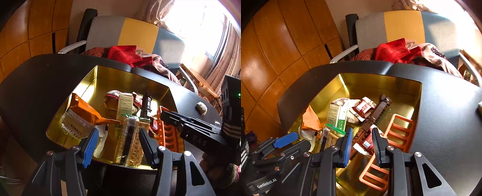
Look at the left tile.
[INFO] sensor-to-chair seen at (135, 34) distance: 29.6 inches
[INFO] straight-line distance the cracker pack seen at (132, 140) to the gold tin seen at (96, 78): 10.2 inches
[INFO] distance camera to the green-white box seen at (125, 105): 7.3 inches
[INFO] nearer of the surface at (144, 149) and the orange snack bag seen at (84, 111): the surface at (144, 149)
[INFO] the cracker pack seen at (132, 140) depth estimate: 6.0 inches
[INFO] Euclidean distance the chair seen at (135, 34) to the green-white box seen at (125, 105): 37.2 inches
